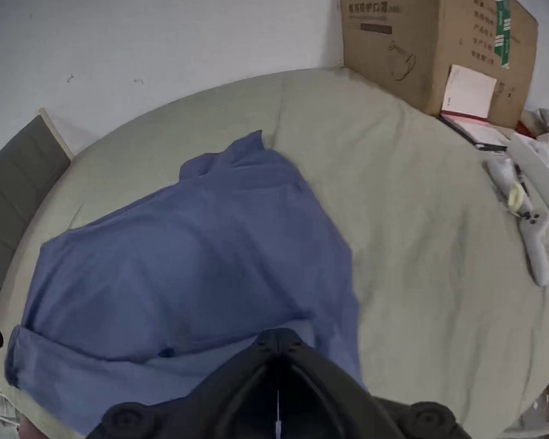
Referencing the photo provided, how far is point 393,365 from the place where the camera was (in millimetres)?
139

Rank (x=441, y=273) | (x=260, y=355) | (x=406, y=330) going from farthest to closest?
(x=441, y=273), (x=406, y=330), (x=260, y=355)

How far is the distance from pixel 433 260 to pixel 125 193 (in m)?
0.533

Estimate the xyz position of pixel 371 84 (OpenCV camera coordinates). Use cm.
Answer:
(32.2, -46.5, 60.2)

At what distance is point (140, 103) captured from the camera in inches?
32.23

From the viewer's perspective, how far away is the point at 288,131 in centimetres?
41.2

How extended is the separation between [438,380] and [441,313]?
6.7cm

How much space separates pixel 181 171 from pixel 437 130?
1.794 ft

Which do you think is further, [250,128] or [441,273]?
[250,128]

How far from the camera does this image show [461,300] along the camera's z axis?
16.0 cm

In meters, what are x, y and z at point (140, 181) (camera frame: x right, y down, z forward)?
(-0.279, -0.085, 0.398)

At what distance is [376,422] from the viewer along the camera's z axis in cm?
3.7

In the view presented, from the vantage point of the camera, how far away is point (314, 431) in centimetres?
5.2

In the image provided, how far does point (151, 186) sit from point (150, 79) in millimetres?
762

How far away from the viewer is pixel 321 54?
0.794 meters

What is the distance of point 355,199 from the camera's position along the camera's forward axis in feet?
0.884

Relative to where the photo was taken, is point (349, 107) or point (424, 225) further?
point (349, 107)

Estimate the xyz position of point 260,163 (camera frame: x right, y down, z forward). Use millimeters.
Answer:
(-20, -84, 316)

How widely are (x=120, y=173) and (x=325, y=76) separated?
751 mm

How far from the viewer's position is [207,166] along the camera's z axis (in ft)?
1.162

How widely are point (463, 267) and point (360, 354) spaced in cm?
16.1

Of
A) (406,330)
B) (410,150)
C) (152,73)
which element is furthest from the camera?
(152,73)

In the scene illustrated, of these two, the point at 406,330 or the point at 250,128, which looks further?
the point at 250,128
